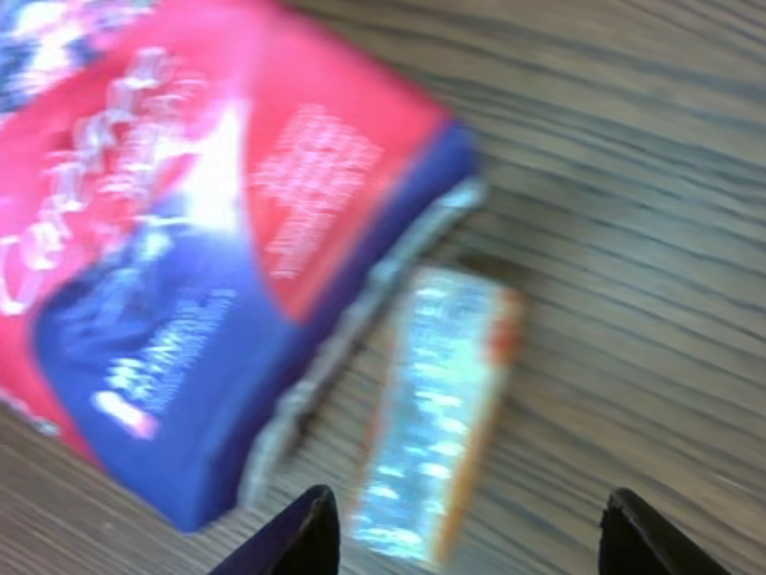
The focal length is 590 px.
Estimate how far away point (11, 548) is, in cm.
21.5
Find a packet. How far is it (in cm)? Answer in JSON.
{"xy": [185, 181], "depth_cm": 13.7}
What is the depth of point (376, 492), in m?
0.141
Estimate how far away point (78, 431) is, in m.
0.150
